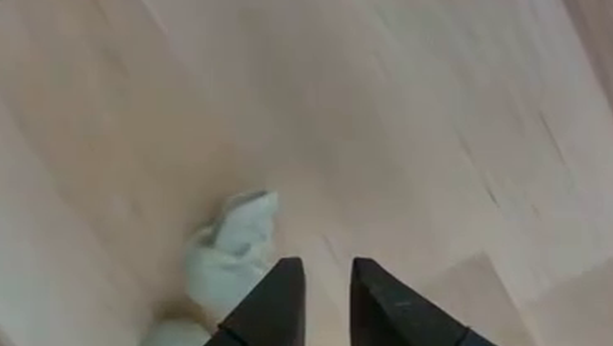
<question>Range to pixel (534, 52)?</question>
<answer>13.8 centimeters</answer>
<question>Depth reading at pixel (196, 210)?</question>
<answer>14.9 centimeters</answer>
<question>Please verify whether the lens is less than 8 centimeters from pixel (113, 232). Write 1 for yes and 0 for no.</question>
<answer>0</answer>
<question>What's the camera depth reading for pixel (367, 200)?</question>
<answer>14.8 centimeters</answer>
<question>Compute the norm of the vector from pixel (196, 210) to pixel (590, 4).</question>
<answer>11.2 centimeters</answer>
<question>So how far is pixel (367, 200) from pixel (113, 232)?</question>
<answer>7.2 centimeters</answer>
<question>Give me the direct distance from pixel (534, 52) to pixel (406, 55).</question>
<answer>3.1 centimeters</answer>
